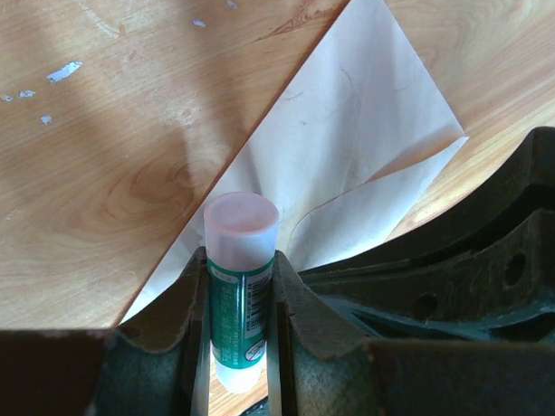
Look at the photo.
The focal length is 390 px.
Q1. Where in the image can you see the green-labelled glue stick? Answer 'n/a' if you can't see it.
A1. (241, 224)

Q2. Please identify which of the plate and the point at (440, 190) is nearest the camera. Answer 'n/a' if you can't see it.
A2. n/a

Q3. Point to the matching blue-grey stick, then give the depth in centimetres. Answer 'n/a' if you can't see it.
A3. n/a

